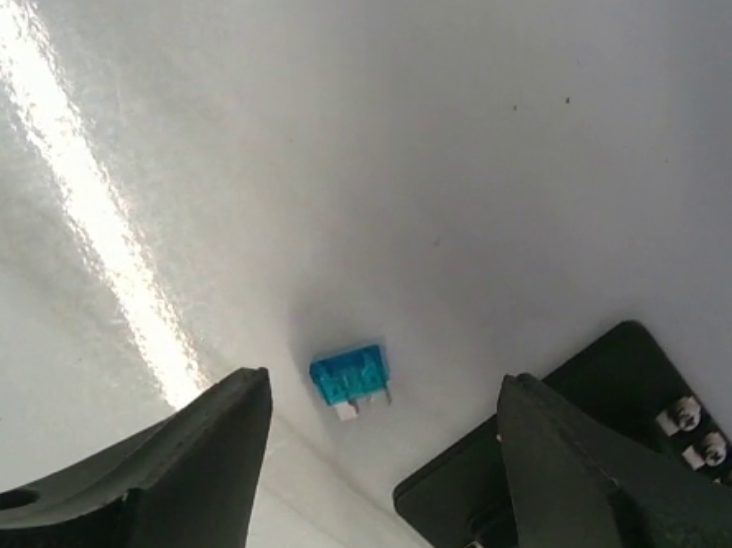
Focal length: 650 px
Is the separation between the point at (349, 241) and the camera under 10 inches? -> Yes.
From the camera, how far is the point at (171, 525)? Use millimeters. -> 82 millimeters or so.
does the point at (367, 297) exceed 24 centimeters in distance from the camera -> No.
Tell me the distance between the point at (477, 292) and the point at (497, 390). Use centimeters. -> 2.9 centimeters or so.
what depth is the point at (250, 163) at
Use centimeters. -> The point at (250, 163) sits about 15.3 centimeters away.
